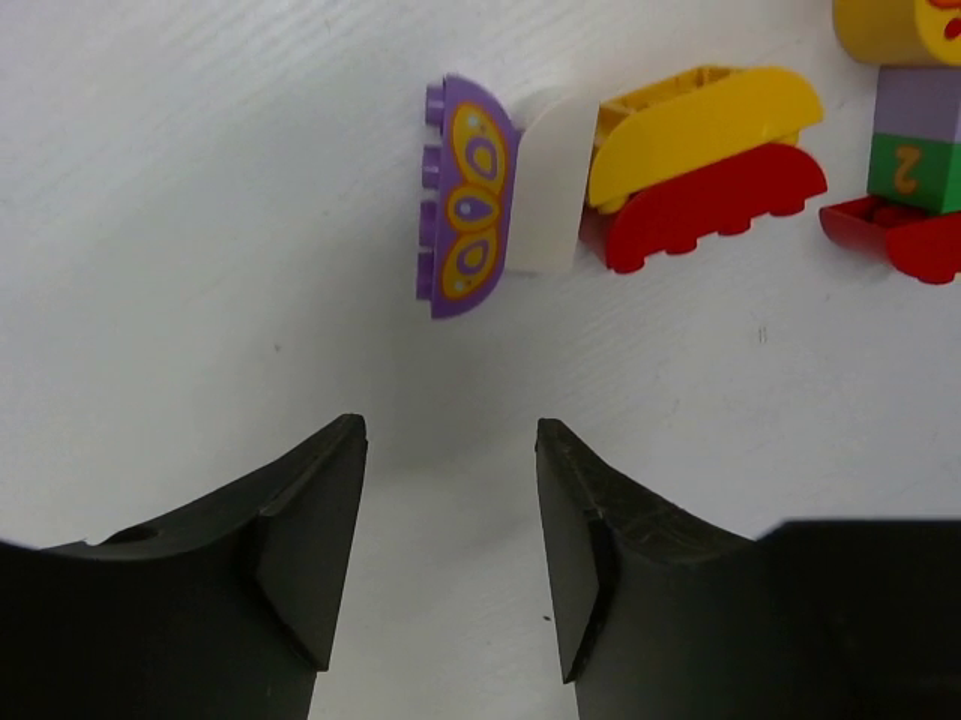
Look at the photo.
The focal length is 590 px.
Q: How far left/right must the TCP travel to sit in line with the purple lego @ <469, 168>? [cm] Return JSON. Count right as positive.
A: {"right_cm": 0.5}
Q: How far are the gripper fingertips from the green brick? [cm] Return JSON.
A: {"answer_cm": 15.6}
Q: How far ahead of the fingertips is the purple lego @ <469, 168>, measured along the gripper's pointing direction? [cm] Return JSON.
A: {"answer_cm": 5.2}
